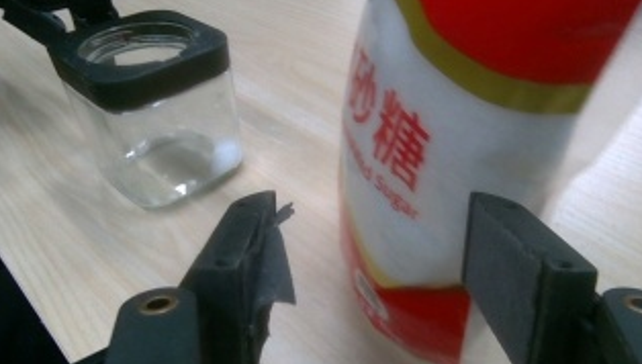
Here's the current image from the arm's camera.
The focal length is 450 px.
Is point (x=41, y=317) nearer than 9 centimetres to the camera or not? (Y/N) N
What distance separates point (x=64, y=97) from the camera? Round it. 0.35 metres
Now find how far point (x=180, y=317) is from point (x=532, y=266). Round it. 0.06 metres
